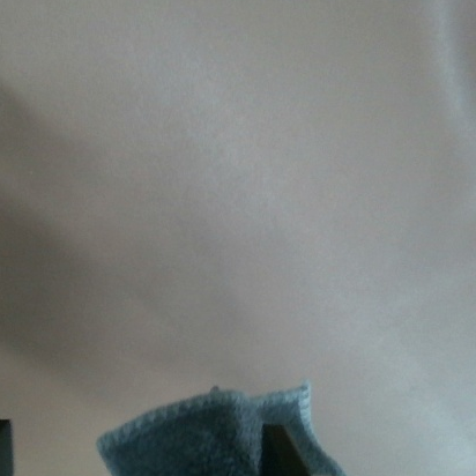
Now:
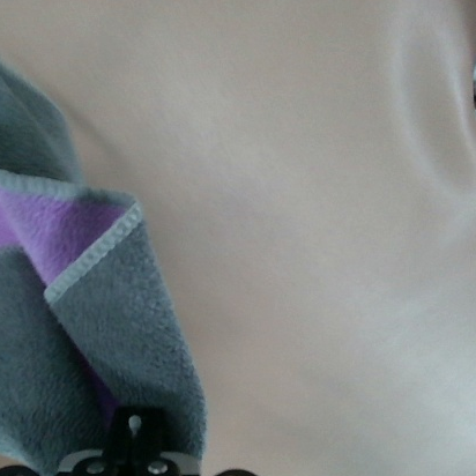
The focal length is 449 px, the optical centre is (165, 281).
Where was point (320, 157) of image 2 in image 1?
[329, 62]
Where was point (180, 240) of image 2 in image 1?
[140, 151]
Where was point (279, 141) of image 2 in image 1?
[276, 27]
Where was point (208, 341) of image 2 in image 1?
[170, 296]
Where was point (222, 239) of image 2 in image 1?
[194, 158]
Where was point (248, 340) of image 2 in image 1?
[221, 302]
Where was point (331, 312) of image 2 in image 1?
[324, 281]
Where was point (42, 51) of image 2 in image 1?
out of view
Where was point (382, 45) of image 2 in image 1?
out of view
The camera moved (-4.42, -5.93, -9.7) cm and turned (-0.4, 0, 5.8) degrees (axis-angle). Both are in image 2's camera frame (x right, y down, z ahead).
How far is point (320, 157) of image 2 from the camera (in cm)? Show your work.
Same point in image 1: (329, 62)
Lens distortion: small
Without the rotation = (329, 62) rotated by (0.4, 0, -5.8) degrees = (306, 43)
Shift in y = 43 - 157 = -114 px
Pixels from centre = 43 - 281 = -238 px
Depth = (focal length × move down - pixels from centre × move ahead) / shift = (449 × (-5.93) - (-238) × (-9.7)) / (-114) = (-2662.57 - 2308.6) / (-114) = -4971.17 / (-114) = 43.6 cm
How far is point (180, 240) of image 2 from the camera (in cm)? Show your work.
Same point in image 1: (140, 151)
Lens distortion: small
Without the rotation = (140, 151) rotated by (0.4, 0, -5.8) degrees = (127, 151)
Shift in y = 151 - 240 = -89 px
Pixels from centre = 151 - 281 = -130 px
Depth = (focal length × move down - pixels from centre × move ahead) / shift = (449 × (-5.93) - (-130) × (-9.7)) / (-89) = (-2662.57 - 1261) / (-89) = -3923.57 / (-89) = 44.1 cm
